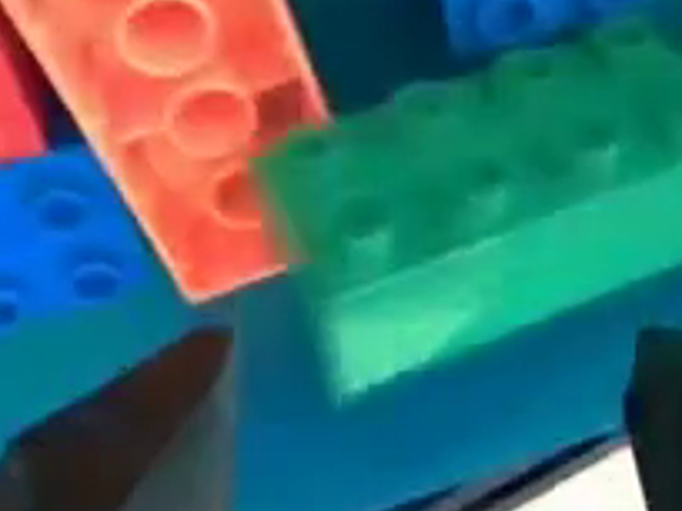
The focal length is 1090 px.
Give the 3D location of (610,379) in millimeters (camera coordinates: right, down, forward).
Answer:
(37, 17, 149)

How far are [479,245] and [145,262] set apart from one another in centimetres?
6.4

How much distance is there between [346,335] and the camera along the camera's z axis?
0.136m

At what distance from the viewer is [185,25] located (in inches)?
5.41

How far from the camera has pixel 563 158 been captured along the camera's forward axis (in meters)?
0.133

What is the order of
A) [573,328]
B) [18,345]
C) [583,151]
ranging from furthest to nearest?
[18,345], [573,328], [583,151]

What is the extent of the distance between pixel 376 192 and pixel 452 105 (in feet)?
0.055

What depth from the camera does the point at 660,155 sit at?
0.131 metres

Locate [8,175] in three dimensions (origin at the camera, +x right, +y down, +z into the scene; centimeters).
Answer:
(-4.7, -1.1, 15.2)

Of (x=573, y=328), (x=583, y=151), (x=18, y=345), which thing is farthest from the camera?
(x=18, y=345)

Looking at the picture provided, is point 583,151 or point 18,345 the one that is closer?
point 583,151

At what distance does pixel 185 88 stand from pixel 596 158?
0.176 ft

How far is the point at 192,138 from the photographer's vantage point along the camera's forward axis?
148 millimetres

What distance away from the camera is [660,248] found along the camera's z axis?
13.9cm

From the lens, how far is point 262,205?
0.156 meters

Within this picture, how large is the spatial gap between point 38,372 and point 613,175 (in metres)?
0.113

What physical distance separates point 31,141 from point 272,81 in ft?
0.113

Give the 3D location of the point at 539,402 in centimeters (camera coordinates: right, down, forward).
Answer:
(2.8, 2.0, 15.3)

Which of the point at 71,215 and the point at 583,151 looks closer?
the point at 583,151

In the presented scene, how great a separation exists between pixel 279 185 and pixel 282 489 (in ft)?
0.156

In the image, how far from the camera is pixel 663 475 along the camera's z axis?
9.9 centimetres

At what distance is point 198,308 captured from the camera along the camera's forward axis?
7.45 inches
